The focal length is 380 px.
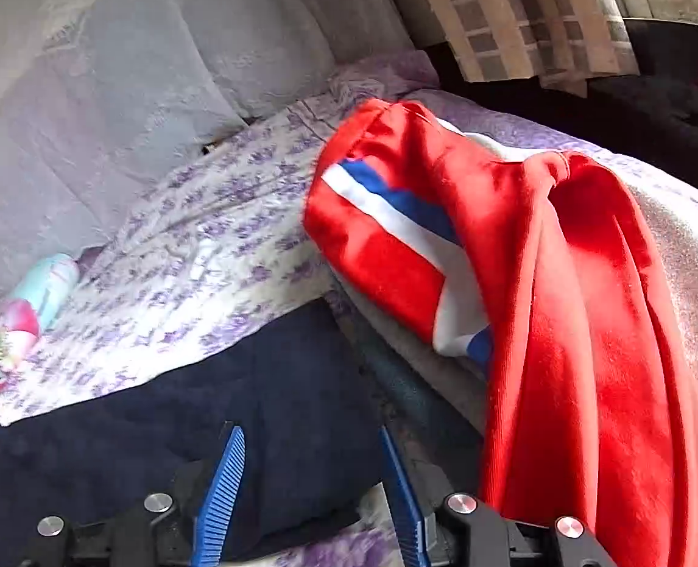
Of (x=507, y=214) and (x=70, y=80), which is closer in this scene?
(x=507, y=214)

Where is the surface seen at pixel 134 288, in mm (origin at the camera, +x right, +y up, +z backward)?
(-385, 1, -603)

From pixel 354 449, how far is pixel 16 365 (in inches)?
29.58

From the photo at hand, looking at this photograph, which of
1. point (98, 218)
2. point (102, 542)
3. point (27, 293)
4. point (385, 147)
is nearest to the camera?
point (102, 542)

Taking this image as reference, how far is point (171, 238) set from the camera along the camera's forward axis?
0.68m

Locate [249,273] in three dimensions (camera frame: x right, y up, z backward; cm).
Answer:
(-11.4, 1.3, -42.4)

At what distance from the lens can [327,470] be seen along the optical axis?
16.0 centimetres

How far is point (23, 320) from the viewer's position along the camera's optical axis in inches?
22.89

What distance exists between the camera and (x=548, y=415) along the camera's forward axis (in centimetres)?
9.6

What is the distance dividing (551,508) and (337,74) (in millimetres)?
846

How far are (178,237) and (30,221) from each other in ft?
1.81

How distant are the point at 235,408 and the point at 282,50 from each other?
780mm

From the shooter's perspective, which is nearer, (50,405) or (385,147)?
(385,147)

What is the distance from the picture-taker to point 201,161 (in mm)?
748

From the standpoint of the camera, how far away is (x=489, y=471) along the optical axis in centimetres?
9.7

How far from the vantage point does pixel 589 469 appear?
0.08 meters

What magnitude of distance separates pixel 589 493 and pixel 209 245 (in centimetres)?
59.1

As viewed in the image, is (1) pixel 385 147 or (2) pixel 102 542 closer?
(2) pixel 102 542

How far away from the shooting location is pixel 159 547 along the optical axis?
0.176 feet

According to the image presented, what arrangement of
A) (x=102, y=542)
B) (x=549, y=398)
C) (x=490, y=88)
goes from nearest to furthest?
(x=102, y=542) < (x=549, y=398) < (x=490, y=88)

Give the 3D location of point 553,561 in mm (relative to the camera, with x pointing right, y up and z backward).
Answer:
(45, -54, -53)

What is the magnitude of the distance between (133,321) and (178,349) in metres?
0.18

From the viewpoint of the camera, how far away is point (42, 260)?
0.77 m
